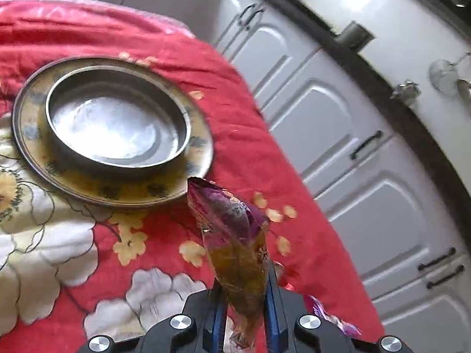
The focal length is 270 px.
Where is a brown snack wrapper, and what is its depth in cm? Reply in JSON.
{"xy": [233, 226], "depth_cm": 8.6}
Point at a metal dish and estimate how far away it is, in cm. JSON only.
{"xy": [114, 118], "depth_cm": 21.7}
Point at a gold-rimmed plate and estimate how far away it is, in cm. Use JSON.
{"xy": [33, 137], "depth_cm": 14.6}
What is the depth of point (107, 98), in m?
0.224
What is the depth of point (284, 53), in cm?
85.0
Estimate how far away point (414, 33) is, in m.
0.885
